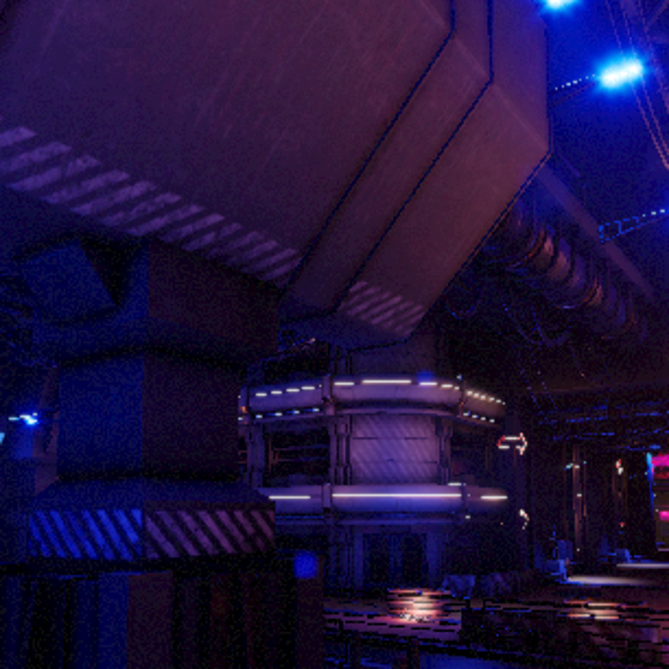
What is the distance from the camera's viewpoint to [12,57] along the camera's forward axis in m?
8.38

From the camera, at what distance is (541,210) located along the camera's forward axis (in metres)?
21.4

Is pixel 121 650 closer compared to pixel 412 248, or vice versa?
pixel 121 650

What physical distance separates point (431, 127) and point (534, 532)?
27.0m

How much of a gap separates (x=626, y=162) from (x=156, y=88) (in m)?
29.8

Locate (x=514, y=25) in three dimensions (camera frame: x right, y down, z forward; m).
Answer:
(3.43, -5.60, 14.17)

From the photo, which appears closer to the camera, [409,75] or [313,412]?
[409,75]

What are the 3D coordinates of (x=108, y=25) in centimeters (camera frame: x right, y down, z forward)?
(-250, -334, 877)

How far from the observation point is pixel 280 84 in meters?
10.5

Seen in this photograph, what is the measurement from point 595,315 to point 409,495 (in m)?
9.99

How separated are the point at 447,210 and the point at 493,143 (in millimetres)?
1452

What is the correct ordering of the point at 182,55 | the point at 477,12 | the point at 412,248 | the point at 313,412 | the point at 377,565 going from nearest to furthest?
1. the point at 182,55
2. the point at 477,12
3. the point at 412,248
4. the point at 377,565
5. the point at 313,412

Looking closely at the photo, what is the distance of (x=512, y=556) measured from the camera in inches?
1274

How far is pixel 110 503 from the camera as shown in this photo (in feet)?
33.0

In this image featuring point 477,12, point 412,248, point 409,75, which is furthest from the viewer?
point 412,248

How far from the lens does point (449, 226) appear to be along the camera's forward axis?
14553 mm

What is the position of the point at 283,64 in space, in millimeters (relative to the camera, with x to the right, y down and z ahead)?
(-651, -3512, 10331)

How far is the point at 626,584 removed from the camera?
3039 cm

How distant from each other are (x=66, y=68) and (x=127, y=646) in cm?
682

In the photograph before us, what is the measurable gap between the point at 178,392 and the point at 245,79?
449cm

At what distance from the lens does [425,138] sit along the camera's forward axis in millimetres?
12730

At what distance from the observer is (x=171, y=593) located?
904 centimetres

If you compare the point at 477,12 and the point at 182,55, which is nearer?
the point at 182,55
